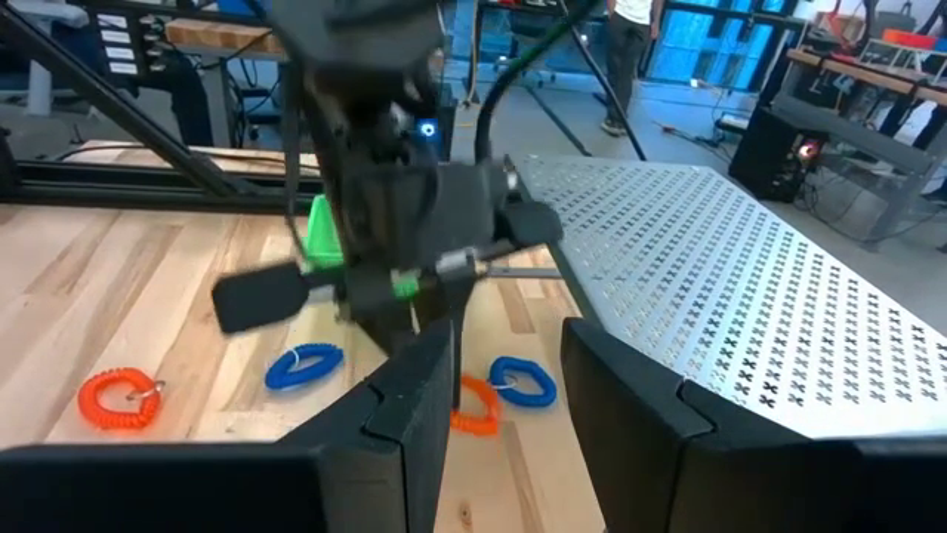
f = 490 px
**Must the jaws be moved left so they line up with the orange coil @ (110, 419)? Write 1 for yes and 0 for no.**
1

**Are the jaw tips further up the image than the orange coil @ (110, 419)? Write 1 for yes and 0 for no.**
1

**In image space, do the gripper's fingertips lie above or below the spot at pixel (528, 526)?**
above

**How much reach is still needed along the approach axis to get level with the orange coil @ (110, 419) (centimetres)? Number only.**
16.1

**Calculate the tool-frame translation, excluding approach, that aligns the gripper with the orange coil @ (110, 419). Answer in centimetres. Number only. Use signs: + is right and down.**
(-24.7, 14.8)

